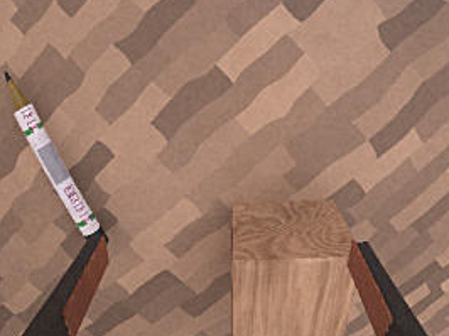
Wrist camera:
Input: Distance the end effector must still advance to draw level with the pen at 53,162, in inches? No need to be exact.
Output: About 3 in.
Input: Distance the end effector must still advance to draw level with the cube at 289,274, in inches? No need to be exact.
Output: About 1 in.
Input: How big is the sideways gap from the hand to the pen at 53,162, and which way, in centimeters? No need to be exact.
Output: Left by 9 cm.
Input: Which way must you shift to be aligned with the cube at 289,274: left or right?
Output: Right.
